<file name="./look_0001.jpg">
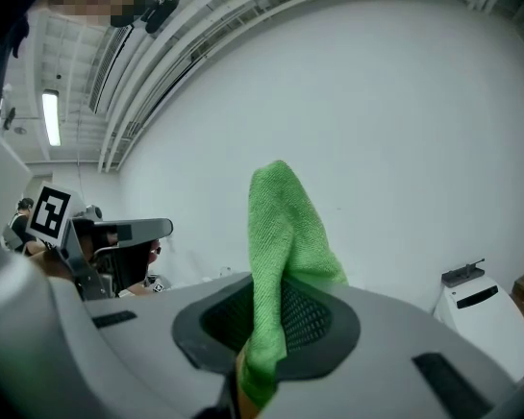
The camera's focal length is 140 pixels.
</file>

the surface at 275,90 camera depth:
74.8 centimeters
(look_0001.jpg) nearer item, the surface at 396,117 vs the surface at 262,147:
the surface at 396,117
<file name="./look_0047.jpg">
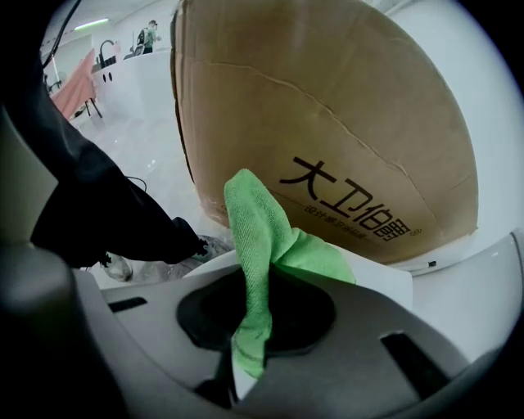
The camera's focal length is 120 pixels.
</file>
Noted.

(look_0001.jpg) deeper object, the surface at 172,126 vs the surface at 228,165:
the surface at 172,126
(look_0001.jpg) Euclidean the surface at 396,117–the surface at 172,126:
187.1 centimeters
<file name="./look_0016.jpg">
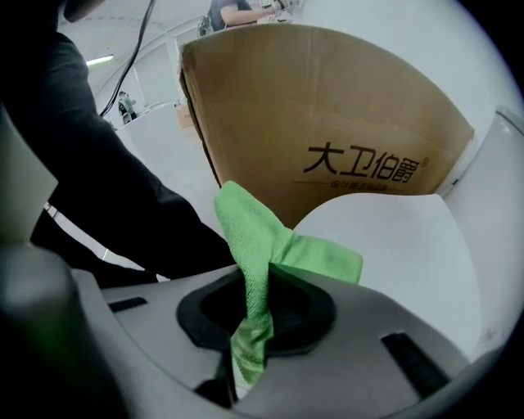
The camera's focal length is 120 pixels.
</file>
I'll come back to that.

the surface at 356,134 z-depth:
18.1 centimeters
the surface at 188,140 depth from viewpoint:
109.8 centimeters
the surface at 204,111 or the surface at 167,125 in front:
the surface at 204,111
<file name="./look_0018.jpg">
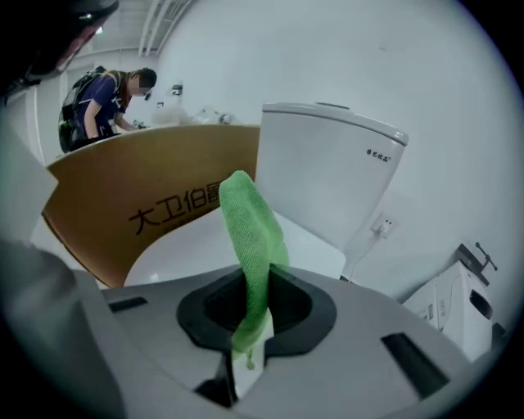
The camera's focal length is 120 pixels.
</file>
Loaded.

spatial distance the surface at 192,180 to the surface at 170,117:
31.8 centimeters
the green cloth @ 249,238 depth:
9.8 centimeters
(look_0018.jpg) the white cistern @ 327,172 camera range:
24.8 centimeters
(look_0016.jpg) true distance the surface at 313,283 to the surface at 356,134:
26.3 centimeters
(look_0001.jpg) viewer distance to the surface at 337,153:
64.3 centimeters
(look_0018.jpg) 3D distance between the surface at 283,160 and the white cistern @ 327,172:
11.7 centimeters
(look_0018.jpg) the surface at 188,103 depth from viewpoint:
89.2 centimeters
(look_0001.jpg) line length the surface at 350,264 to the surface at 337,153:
58.7 centimeters
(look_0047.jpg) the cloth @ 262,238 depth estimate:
10.0 centimeters
